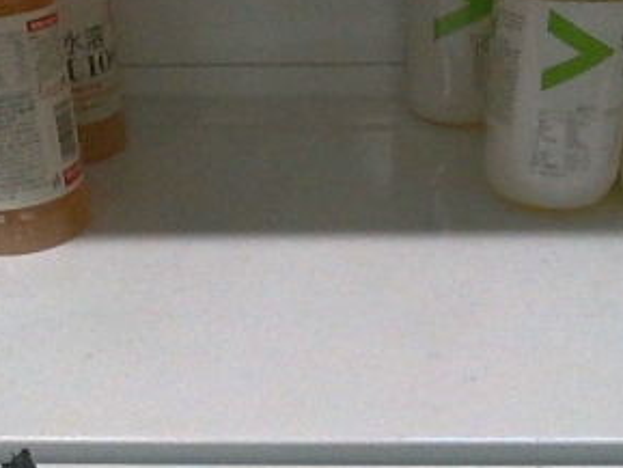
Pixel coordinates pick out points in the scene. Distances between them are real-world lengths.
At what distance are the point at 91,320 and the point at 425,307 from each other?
13.4cm

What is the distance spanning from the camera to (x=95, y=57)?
47.3 cm

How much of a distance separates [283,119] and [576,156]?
20.1cm

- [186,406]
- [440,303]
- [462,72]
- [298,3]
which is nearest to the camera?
[186,406]

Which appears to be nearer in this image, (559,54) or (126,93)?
(559,54)

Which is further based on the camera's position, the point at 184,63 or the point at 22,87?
the point at 184,63

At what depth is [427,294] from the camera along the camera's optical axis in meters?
0.359

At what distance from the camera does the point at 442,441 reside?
27.9 centimetres

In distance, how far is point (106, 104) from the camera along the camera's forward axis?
48.8 centimetres

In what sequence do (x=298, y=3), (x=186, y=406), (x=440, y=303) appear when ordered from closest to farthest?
1. (x=186, y=406)
2. (x=440, y=303)
3. (x=298, y=3)

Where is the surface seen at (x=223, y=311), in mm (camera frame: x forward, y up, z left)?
(352, -32, 36)

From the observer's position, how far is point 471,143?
19.85 inches

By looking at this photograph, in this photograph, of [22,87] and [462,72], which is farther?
[462,72]

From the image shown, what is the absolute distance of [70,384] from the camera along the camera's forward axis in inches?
12.21

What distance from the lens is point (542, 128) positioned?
0.400 meters

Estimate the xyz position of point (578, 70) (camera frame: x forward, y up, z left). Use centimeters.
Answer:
(38.5, 7.1, -11.6)

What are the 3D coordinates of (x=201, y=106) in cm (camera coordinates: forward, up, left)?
(57.1, 8.2, 7.1)

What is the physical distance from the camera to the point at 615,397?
296mm

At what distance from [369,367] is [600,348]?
87 mm

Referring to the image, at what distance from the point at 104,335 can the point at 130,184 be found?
0.145m

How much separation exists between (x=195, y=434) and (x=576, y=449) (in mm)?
125

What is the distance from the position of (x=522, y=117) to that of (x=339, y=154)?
123mm

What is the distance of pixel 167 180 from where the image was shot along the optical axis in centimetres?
47.1
